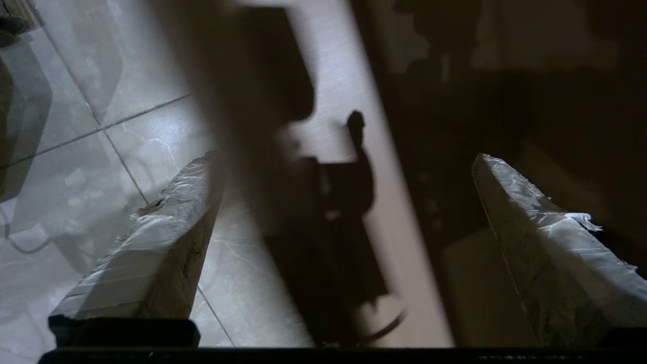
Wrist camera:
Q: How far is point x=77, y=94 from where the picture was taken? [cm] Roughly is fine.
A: Somewhere near 48 cm.
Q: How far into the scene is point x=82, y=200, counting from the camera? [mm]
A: Estimated at 523 mm.
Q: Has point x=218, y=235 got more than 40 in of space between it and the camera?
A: No.
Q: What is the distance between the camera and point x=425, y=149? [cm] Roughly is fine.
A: Looks like 30 cm.
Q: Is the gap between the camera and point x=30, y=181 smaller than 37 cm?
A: No.
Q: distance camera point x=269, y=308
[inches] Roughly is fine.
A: About 24 in from the camera.
